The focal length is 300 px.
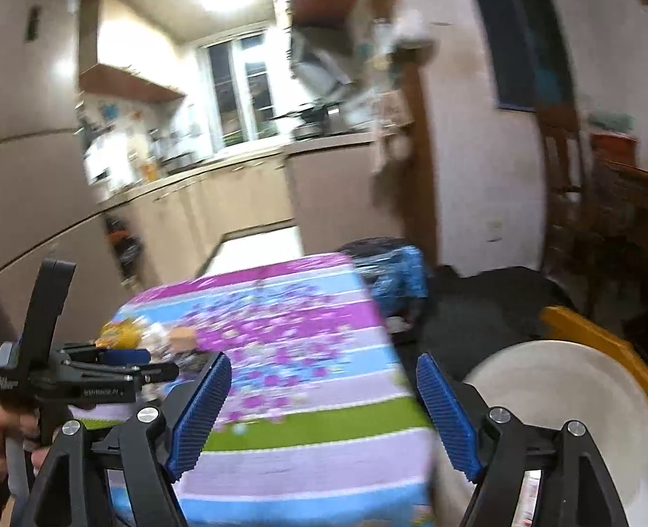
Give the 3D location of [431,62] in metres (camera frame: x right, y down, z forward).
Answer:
(0.415, -0.789, 0.906)

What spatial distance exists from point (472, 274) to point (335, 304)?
3.424ft

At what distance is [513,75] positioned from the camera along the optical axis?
94.6cm

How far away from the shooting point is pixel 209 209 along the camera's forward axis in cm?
257.4

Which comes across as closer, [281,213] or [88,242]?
[88,242]

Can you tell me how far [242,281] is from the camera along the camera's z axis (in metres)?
0.64

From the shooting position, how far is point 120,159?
6.171 ft

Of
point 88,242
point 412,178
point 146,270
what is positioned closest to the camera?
point 88,242

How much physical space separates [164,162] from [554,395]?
3.04 m

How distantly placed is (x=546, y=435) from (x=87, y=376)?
9.69 inches

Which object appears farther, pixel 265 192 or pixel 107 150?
pixel 265 192

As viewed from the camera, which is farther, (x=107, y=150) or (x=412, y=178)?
(x=107, y=150)

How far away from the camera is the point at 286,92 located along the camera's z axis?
112.64 inches

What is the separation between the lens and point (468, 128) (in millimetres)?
1023

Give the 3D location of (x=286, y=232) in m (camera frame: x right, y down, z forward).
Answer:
(-0.359, -0.303, 2.821)

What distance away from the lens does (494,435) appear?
6.5cm

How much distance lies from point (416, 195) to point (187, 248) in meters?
1.55

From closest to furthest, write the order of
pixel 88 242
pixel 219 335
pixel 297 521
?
pixel 297 521 < pixel 219 335 < pixel 88 242

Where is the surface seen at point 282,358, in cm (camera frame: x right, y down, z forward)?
(-5.7, 13.0, 38.8)

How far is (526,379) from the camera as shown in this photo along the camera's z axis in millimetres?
291

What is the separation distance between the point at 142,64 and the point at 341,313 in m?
2.44

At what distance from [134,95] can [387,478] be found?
300.4 cm

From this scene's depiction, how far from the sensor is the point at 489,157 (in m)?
1.08
